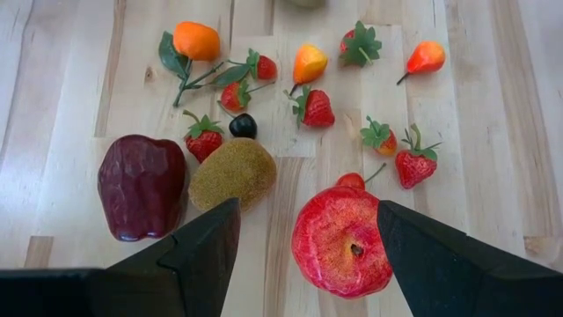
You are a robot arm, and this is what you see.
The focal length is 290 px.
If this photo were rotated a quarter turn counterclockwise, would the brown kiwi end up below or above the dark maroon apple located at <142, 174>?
Above.
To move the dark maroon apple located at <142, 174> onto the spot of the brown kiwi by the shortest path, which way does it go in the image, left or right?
Right.
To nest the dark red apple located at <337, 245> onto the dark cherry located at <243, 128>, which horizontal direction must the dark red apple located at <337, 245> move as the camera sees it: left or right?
Left.
